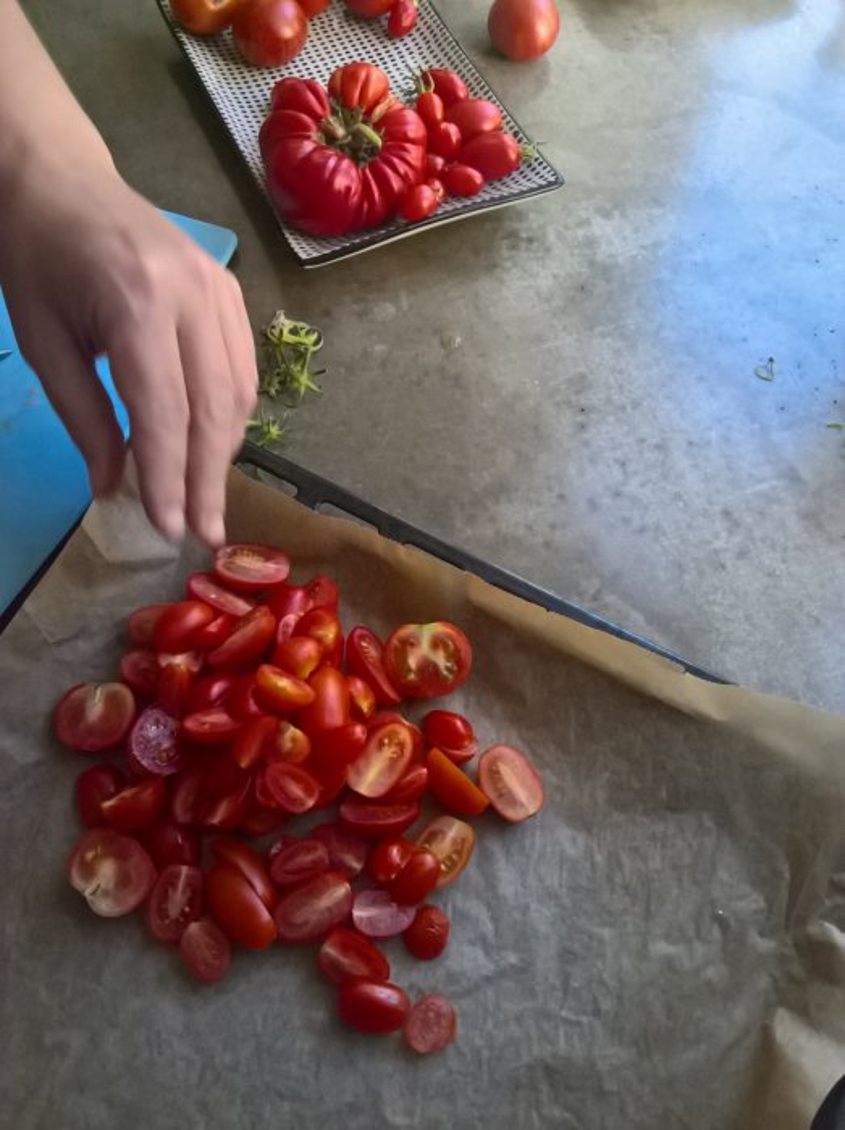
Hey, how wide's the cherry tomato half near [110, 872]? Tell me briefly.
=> I'd say 30 mm.
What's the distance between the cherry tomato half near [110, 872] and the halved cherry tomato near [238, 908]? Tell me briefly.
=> They're about 47 mm apart.
